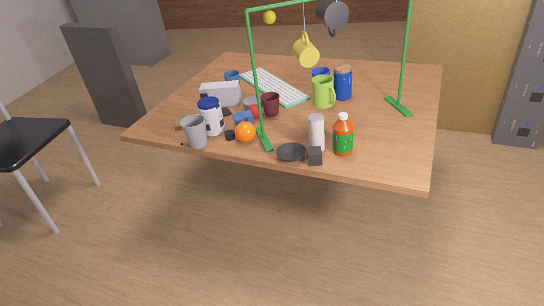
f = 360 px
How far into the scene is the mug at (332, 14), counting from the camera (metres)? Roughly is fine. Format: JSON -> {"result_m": 1.1}
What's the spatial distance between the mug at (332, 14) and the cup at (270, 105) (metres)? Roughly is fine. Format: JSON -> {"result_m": 0.4}
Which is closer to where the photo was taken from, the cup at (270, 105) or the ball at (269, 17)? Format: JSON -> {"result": "ball"}
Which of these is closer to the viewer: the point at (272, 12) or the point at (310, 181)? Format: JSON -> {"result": "point at (272, 12)"}
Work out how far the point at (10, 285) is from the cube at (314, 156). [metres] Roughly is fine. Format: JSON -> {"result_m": 1.6}
